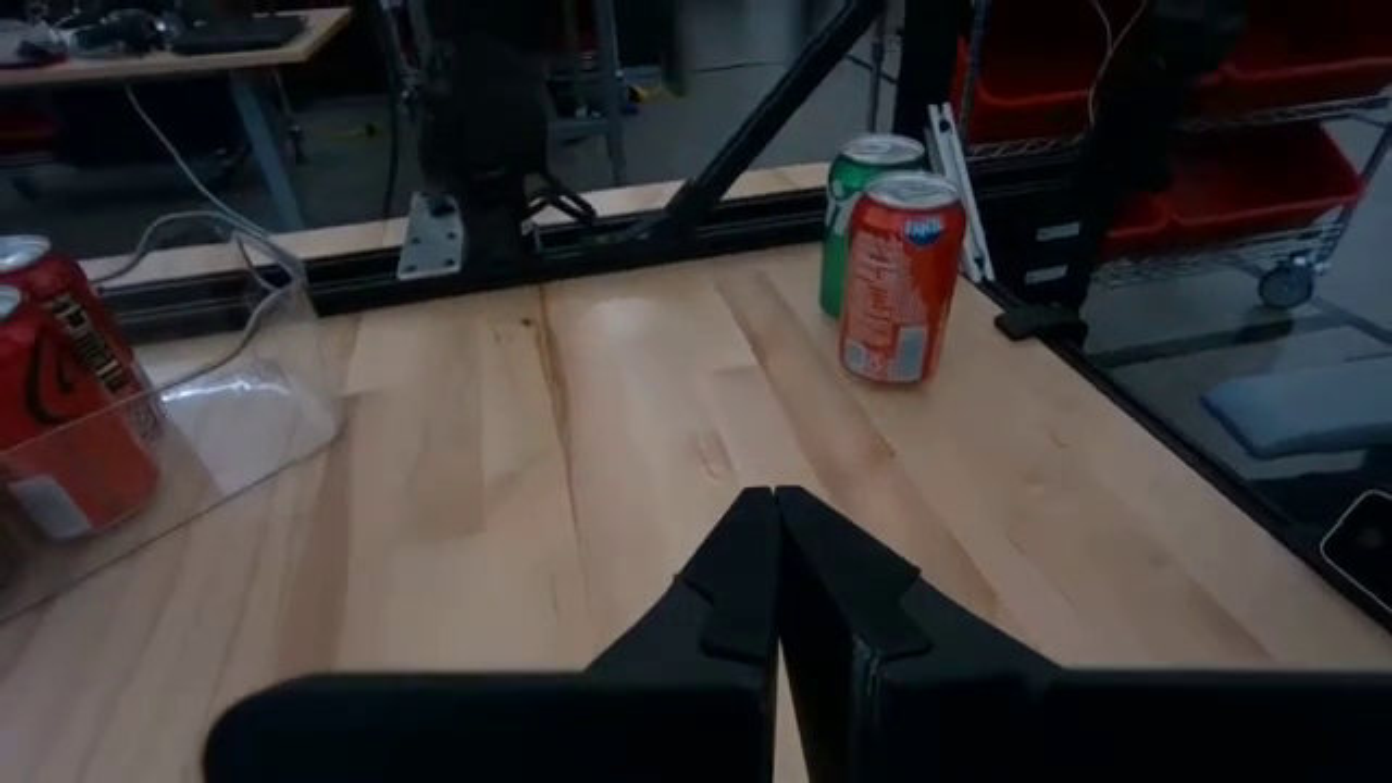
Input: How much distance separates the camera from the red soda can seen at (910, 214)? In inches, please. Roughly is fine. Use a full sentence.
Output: In this image, the depth of the red soda can seen at (910, 214) is roughly 15 inches.
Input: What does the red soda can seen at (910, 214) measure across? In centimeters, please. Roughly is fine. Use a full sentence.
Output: To fit around the red soda can seen at (910, 214), the fingers should spread 6 centimeters.
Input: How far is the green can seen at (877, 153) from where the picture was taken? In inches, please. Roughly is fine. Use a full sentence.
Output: The camera is separated from the green can seen at (877, 153) by 18 inches.
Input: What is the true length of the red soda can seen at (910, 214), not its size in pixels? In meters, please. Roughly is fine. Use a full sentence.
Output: The maximum extent of the red soda can seen at (910, 214) is roughly 0.13 meters.
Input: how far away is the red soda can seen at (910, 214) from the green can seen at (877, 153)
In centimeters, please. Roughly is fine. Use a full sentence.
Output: The distance of the green can seen at (877, 153) from the red soda can seen at (910, 214) is about 8 centimeters.
